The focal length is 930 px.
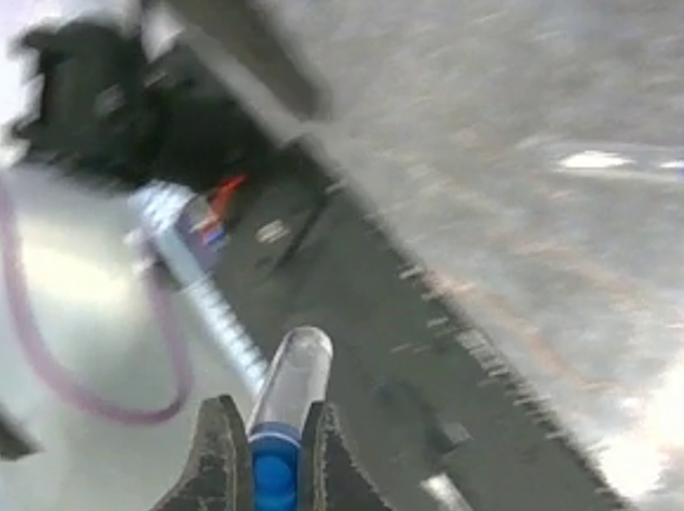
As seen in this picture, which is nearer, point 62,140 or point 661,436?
point 661,436

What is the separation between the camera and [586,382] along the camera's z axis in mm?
408

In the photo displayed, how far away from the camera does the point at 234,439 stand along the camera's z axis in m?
0.12

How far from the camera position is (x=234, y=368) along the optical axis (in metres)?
0.57

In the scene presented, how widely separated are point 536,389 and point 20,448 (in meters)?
0.29

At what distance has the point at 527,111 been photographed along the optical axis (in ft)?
1.46

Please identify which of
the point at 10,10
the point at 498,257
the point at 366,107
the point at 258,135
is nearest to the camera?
the point at 498,257

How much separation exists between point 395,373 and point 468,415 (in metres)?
0.05

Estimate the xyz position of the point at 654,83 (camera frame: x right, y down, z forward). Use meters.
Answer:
(0.133, -0.073, 0.404)

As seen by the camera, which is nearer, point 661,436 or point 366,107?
point 661,436

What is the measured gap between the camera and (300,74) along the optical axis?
0.609 ft

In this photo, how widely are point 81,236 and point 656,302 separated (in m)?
0.47

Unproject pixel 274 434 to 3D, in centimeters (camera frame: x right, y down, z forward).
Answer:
(-0.9, 2.4, 12.3)

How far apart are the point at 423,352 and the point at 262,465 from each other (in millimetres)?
360

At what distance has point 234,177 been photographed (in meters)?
0.57

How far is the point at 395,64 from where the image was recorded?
1.671 feet

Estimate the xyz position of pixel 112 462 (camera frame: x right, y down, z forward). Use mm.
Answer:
(-165, 149, 648)

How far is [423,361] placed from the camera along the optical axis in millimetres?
468

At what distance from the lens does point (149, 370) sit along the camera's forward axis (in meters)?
0.63

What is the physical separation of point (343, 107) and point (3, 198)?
414 mm

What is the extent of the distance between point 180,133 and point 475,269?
193 mm

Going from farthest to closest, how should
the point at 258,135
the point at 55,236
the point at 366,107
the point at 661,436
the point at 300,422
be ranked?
1. the point at 55,236
2. the point at 258,135
3. the point at 366,107
4. the point at 661,436
5. the point at 300,422

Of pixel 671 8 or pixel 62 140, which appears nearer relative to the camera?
pixel 671 8
